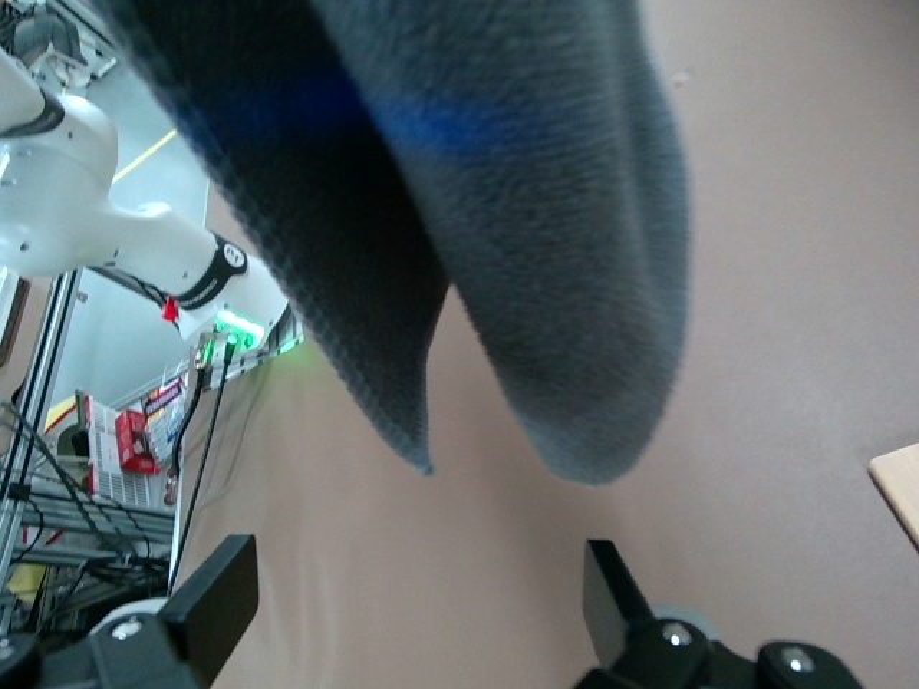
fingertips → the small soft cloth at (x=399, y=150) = 11.2 cm
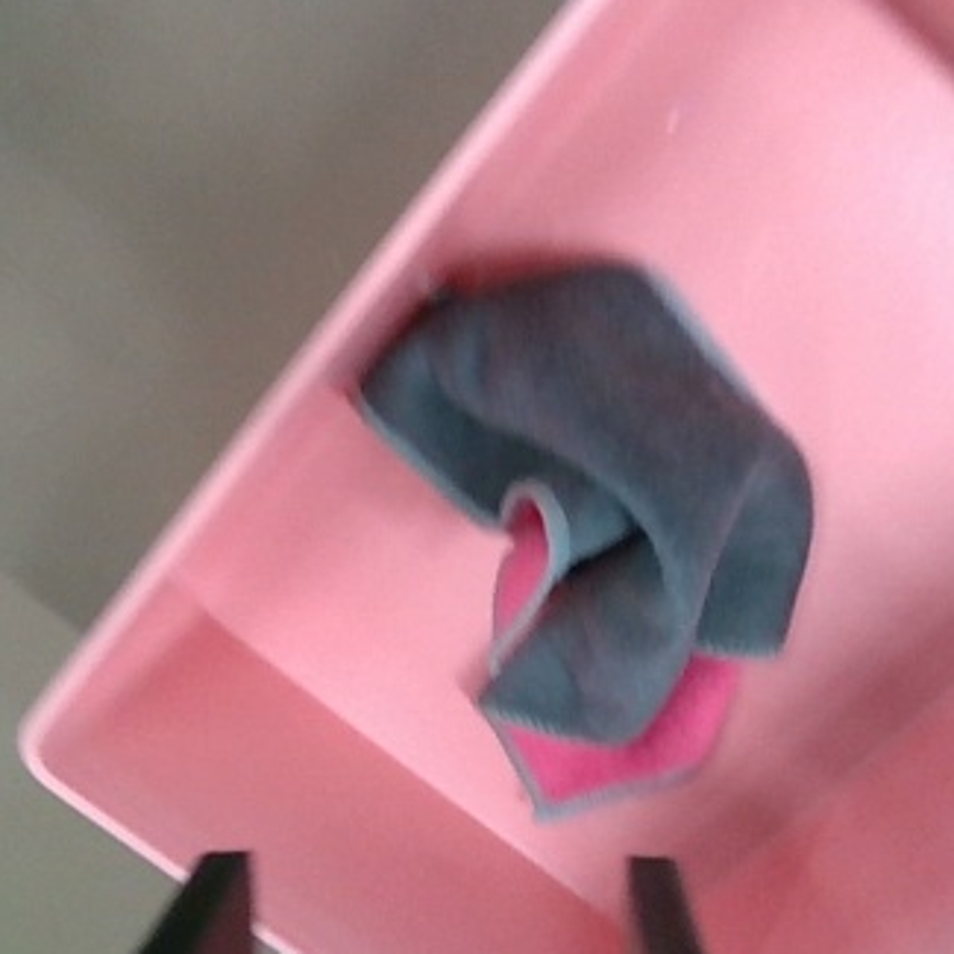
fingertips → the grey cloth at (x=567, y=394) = 18.3 cm
